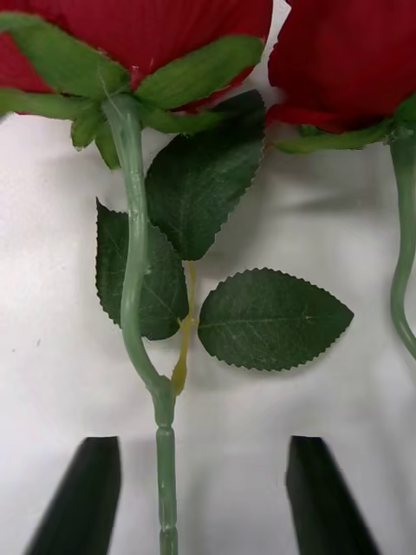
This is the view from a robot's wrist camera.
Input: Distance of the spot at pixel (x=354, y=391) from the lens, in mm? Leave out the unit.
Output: 124
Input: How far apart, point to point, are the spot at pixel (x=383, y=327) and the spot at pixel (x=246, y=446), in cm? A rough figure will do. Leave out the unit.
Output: 7
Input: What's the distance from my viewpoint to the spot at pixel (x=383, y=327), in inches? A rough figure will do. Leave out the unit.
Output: 5
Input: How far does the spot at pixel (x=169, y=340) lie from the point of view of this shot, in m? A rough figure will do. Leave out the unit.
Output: 0.13
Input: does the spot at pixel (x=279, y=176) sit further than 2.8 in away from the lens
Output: Yes
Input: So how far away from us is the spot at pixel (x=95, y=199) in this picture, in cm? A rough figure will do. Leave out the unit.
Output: 13
